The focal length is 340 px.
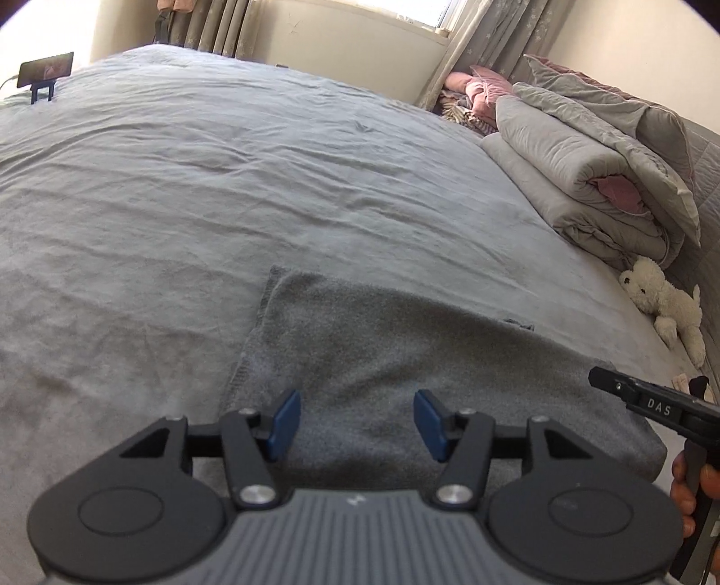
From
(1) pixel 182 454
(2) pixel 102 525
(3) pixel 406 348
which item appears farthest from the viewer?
(3) pixel 406 348

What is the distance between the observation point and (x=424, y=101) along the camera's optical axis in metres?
1.849

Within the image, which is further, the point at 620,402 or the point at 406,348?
the point at 620,402

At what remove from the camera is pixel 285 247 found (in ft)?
0.891

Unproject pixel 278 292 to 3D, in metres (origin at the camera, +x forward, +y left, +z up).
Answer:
(0.210, 0.048, 0.015)

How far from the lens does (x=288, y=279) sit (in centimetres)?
21.9

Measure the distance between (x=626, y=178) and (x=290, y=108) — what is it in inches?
29.53

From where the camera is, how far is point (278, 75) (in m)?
0.886

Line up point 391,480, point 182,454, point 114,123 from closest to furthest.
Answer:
point 182,454 < point 391,480 < point 114,123

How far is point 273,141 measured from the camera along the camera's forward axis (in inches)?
17.03

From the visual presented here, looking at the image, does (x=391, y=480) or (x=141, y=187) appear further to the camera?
(x=141, y=187)

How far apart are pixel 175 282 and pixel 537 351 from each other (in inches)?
11.54

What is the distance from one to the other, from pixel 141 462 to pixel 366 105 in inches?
39.41

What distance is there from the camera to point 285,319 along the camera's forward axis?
198mm

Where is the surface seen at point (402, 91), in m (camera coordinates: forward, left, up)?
(1.881, -0.318, 1.509)

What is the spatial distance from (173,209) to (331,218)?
6.17 inches

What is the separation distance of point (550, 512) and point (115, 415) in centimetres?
18.3

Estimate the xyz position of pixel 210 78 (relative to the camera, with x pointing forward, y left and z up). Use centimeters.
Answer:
(66.8, 38.5, 63.4)

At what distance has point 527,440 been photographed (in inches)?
3.24

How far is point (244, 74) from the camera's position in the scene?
0.785m

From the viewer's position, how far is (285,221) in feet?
0.975

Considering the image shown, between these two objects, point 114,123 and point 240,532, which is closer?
point 240,532

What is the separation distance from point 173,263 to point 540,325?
359 millimetres
